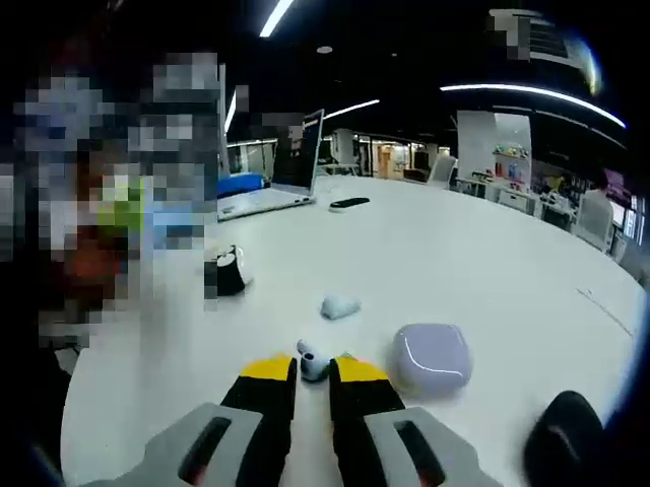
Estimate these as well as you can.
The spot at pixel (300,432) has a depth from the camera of 8.2 centimeters.
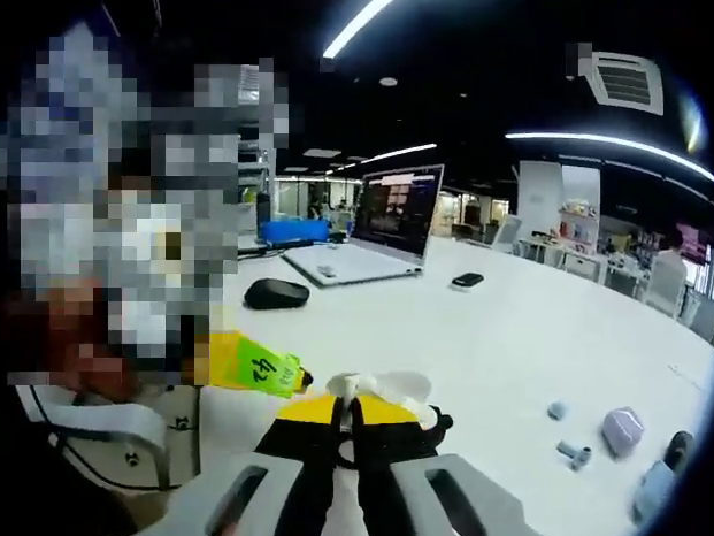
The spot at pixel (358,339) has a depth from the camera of 26.5 centimeters.
